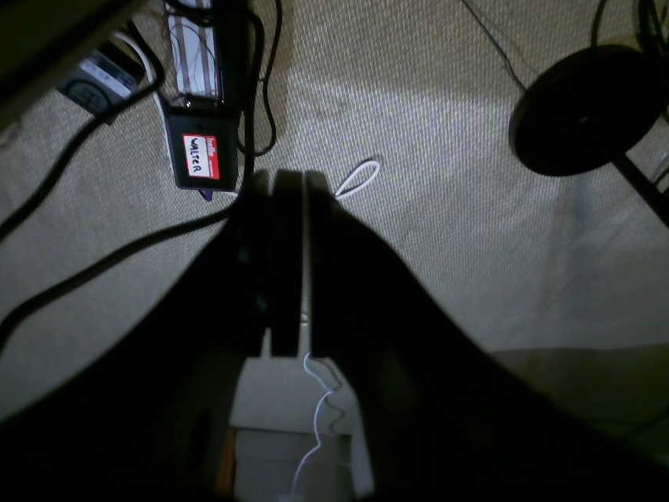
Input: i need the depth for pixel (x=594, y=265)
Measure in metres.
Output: It's roughly 0.939 metres from the lens.
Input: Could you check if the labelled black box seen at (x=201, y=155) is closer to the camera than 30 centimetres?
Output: No
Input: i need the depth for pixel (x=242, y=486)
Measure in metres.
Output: Maybe 1.418 metres.
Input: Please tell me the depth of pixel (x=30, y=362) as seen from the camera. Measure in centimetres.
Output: About 108.3 centimetres.
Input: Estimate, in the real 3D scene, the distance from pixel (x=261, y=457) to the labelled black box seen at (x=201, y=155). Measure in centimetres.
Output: My estimate is 118.6 centimetres.
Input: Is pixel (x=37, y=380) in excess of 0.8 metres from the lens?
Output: Yes
